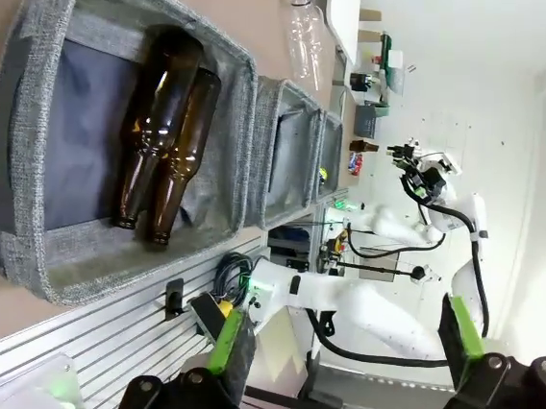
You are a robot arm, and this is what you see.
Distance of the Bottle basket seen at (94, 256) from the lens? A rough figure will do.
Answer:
28cm.
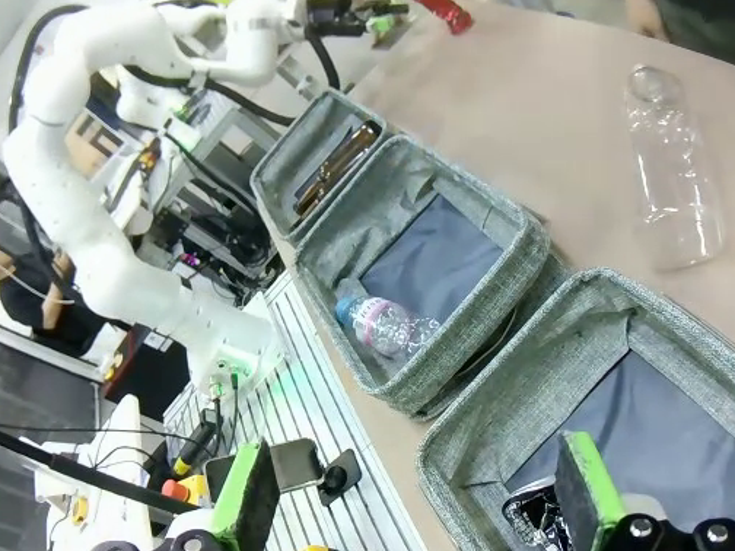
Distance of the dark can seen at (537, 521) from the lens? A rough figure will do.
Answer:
34cm.
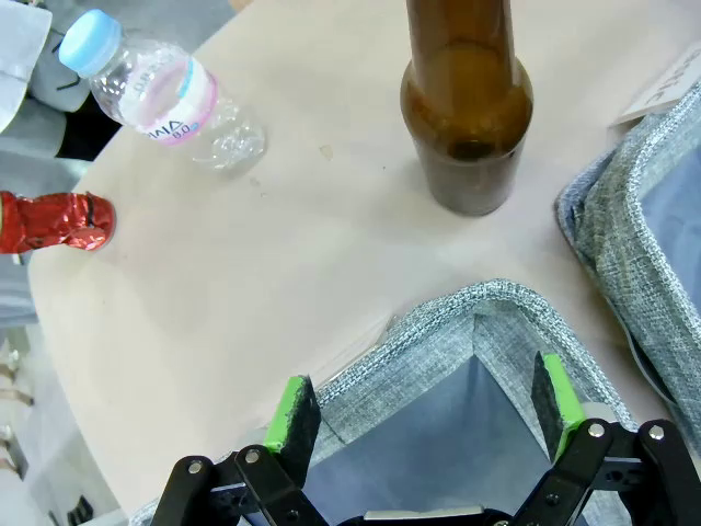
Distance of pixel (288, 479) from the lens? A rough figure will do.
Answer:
8cm.
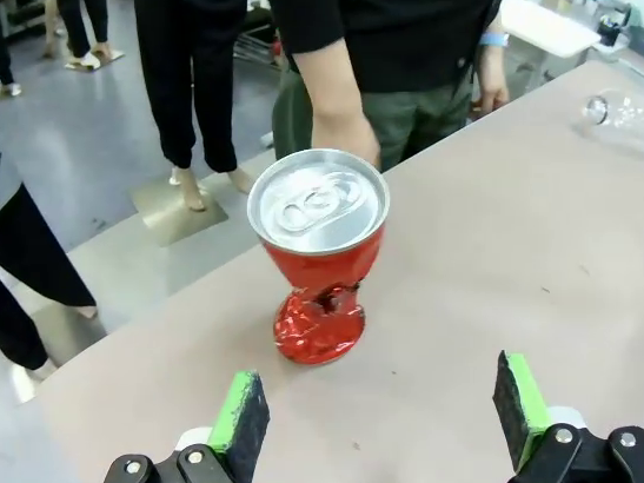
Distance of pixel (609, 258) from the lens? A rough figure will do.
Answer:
33cm.
